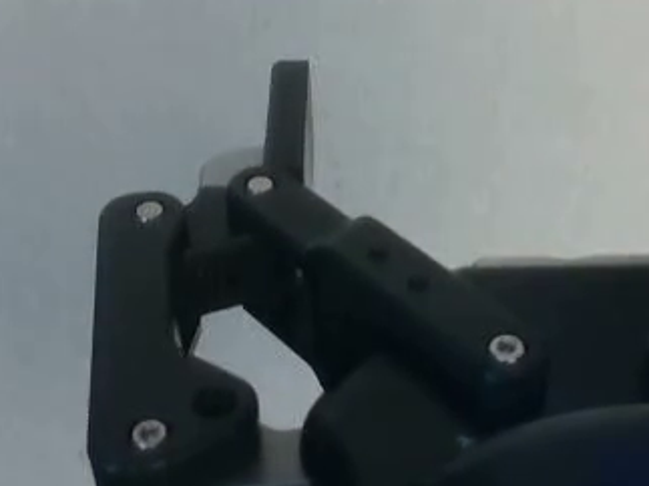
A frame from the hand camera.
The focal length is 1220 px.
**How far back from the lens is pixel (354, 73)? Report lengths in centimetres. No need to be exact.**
44cm

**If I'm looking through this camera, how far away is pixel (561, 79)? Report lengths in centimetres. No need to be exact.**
44cm

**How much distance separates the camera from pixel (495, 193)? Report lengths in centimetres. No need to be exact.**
47cm

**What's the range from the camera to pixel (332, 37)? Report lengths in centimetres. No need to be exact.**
43cm

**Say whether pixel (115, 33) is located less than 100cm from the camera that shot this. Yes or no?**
Yes

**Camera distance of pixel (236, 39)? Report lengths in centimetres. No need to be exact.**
43cm

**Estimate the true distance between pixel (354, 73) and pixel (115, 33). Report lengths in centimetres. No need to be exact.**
9cm

